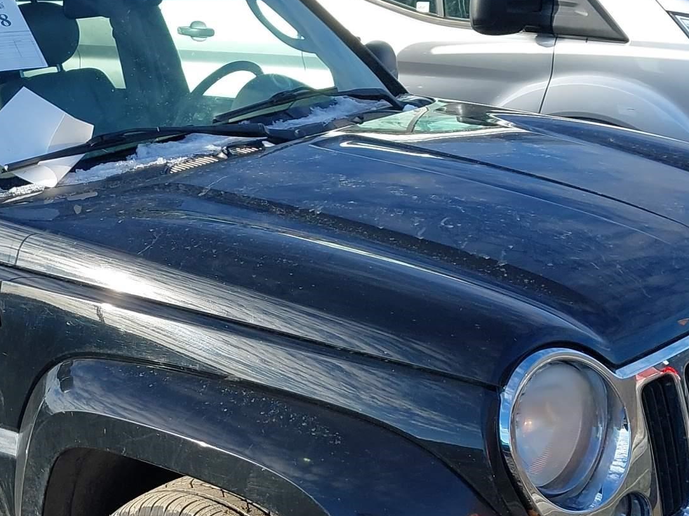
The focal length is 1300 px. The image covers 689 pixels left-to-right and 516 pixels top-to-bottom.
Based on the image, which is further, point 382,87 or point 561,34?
point 561,34

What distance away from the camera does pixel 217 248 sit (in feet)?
8.82

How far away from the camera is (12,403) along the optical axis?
2876mm

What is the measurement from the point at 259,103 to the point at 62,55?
23.4 inches

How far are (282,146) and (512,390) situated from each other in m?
1.31

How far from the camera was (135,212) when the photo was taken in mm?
2904

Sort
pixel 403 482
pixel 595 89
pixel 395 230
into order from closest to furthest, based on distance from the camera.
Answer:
pixel 403 482 < pixel 395 230 < pixel 595 89

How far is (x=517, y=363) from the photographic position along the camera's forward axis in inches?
91.8

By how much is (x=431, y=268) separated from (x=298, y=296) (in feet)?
0.90

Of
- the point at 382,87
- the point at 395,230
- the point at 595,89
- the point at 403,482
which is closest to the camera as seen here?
the point at 403,482

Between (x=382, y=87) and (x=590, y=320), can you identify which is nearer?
(x=590, y=320)

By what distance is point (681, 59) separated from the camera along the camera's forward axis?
18.4 feet

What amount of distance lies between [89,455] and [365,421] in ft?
2.37

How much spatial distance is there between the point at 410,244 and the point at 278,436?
0.56 meters

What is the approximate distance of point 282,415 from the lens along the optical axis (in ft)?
7.82

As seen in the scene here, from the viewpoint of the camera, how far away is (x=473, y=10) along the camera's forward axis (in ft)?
18.4

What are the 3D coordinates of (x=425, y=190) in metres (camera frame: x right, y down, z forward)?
(0.18, -0.15, 3.01)

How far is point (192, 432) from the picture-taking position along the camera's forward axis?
244 centimetres

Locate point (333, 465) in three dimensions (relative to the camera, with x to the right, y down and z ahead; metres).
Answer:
(-0.02, 0.37, 2.30)

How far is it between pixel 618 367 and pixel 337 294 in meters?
0.53

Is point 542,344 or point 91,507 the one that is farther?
point 91,507

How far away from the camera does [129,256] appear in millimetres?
2709

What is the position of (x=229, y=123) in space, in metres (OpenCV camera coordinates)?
(-0.31, -0.36, 3.55)
